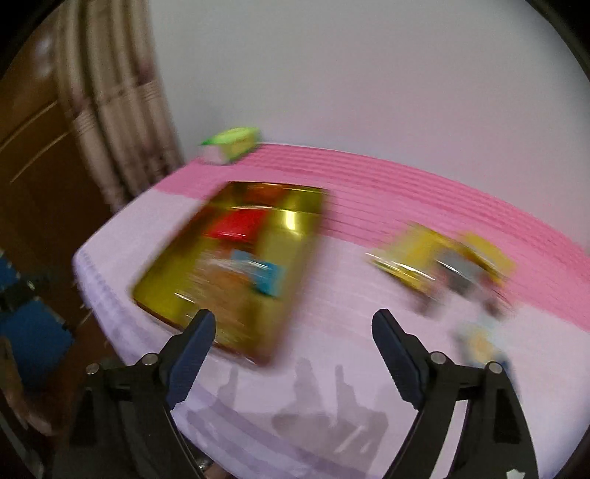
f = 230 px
The surface at (412, 193) lies at a distance from the surface at (159, 197) of about 0.543 m.
Of the surface at (461, 354) and the surface at (328, 61), the one sitting further away is the surface at (328, 61).
Given the surface at (412, 193) and the surface at (160, 253), the farther one from the lens is the surface at (412, 193).
As the crow flies, the surface at (122, 237) to the surface at (461, 354) is 0.574 m.
Measured in 3D, the distance from the surface at (465, 325) to the surface at (160, 253) is 0.373 m.
The photo places the surface at (465, 325) at a depth of 0.189 m.
From where the picture was taken, the surface at (159, 197) is about 0.458 m away.
Along the camera's viewing axis, the surface at (122, 237) is 0.367 m out.
